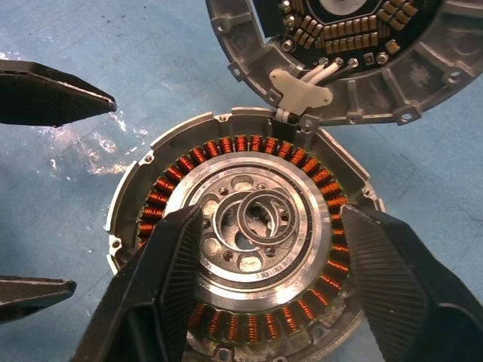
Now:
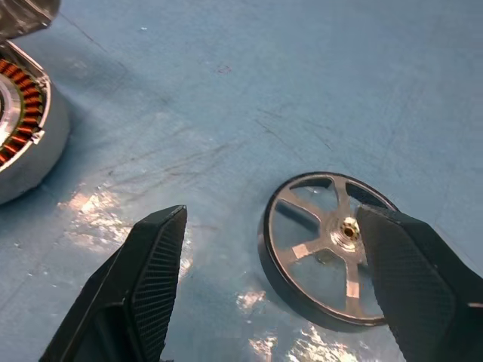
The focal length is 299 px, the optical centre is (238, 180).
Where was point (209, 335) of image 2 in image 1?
out of view
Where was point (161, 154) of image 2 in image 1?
hidden
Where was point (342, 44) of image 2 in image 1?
out of view
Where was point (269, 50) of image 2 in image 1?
out of view
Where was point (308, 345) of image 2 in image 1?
out of view
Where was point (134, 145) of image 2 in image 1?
hidden
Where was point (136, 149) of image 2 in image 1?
hidden
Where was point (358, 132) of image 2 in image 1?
out of view
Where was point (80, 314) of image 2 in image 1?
on the gripper
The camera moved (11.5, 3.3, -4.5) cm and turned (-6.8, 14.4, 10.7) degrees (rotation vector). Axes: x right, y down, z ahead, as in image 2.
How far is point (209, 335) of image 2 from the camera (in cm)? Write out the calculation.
In image 1: out of view, so can't triangulate
Depth ≈ 16.3 cm
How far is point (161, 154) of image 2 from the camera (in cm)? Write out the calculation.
In image 1: hidden, so can't triangulate
Depth ≈ 19.6 cm
